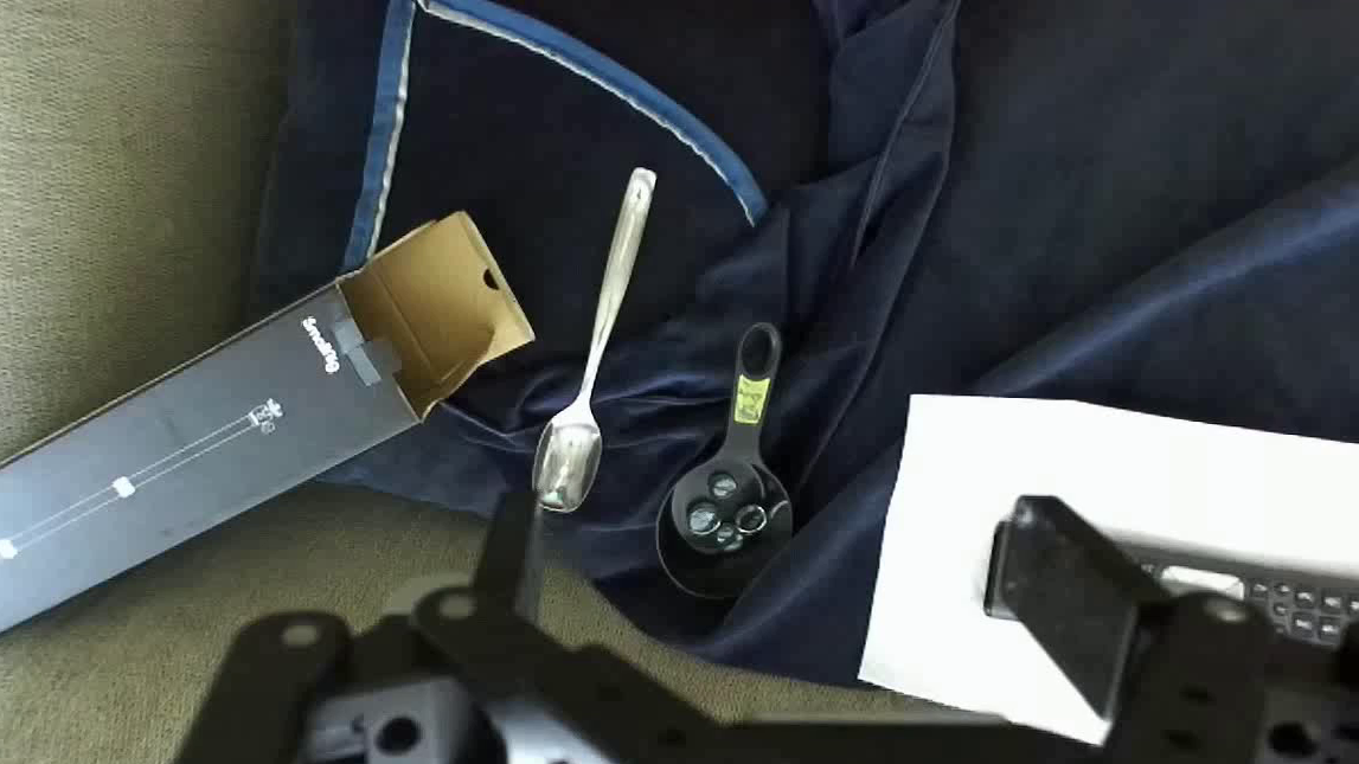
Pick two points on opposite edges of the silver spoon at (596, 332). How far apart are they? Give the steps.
Real size ≈ 20.6 cm
Edges: (555, 511), (634, 169)
Size in pixels = √((634 - 555)² + (511 - 169)²) = 351 px
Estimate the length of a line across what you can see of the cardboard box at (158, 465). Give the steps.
Real size ≈ 8.6 cm
Edges: (121, 398), (196, 534)
Size in pixels = √((196 - 121)² + (534 - 398)²) = 155 px
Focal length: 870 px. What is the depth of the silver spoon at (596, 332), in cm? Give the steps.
Depth = focal length × real size / size in pixels = 870 × 20.6 / 351 = 51.1 cm
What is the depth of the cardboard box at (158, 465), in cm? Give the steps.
Depth = focal length × real size / size in pixels = 870 × 8.6 / 155 = 48.3 cm
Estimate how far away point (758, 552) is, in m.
0.520
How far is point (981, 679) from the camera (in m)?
0.477
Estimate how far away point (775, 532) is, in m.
0.510
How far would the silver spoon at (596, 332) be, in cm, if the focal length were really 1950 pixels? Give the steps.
Depth = focal length × real size / size in pixels = 1950 × 20.6 / 351 = 114.4 cm
